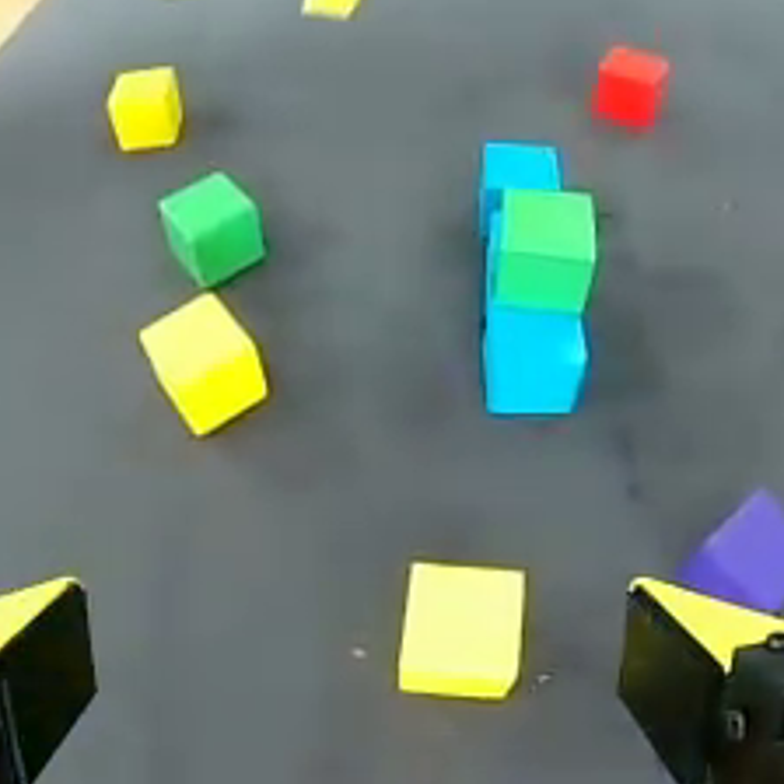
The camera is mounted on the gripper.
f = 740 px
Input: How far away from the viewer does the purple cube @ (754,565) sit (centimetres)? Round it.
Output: 18 cm
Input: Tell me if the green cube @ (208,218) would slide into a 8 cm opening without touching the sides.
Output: yes
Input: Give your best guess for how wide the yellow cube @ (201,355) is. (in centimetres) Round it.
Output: 3 cm
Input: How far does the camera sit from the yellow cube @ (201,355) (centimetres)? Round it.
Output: 24 cm
